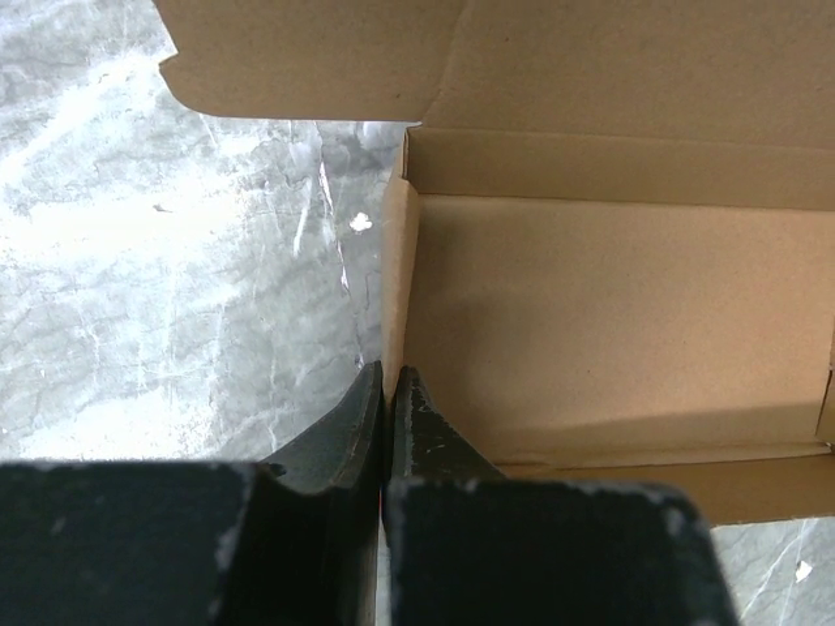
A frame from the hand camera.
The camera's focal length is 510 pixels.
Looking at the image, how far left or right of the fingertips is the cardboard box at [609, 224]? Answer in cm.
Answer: 7.1 cm to the right
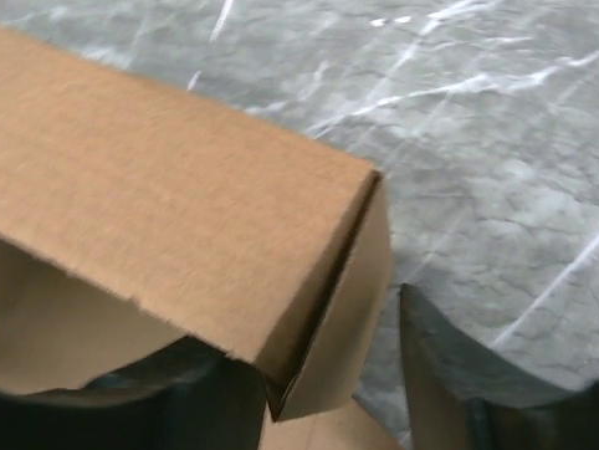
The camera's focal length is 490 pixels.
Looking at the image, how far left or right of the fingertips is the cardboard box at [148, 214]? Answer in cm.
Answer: 3.3 cm to the left
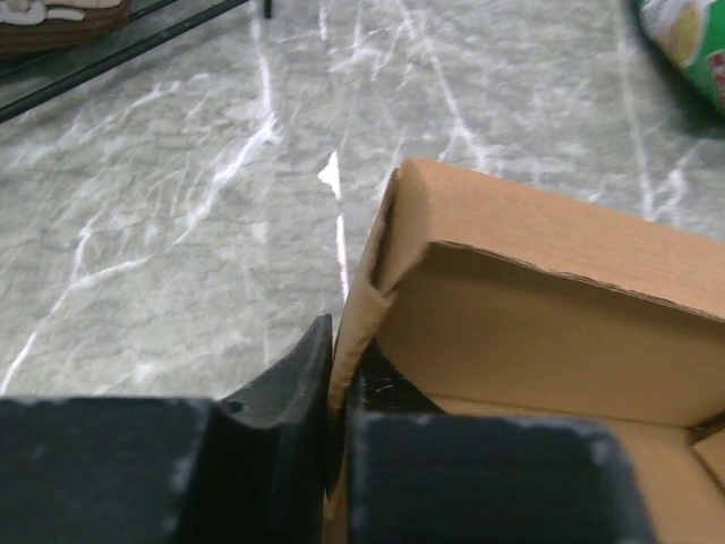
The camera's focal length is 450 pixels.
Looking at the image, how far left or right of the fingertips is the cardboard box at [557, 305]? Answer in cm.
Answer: 7.3 cm to the right
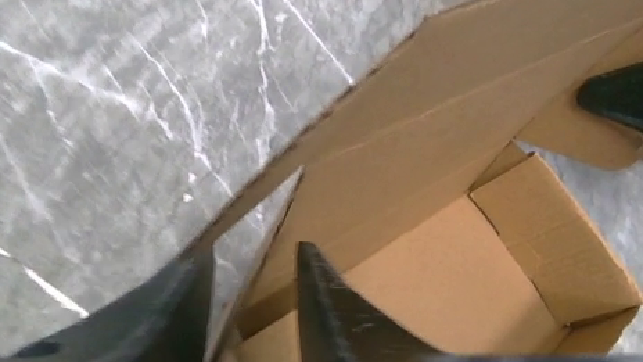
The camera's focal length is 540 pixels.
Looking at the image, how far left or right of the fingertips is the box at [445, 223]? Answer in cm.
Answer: 9.9 cm to the right
